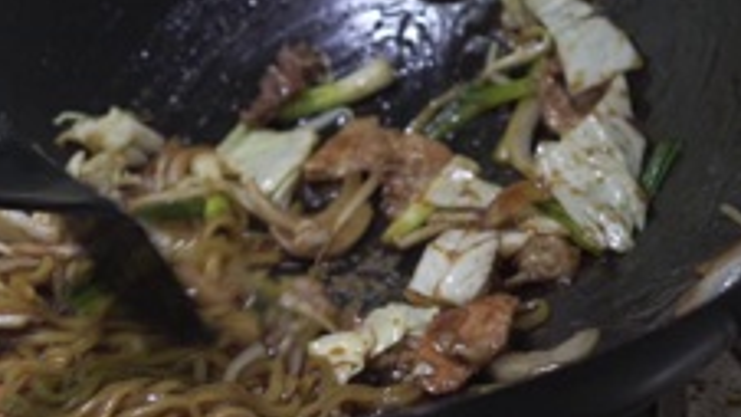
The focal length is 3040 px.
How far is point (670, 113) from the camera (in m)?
0.87
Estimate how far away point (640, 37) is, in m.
0.88
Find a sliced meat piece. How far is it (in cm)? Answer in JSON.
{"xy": [378, 162], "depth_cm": 88.7}
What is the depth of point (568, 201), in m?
0.84
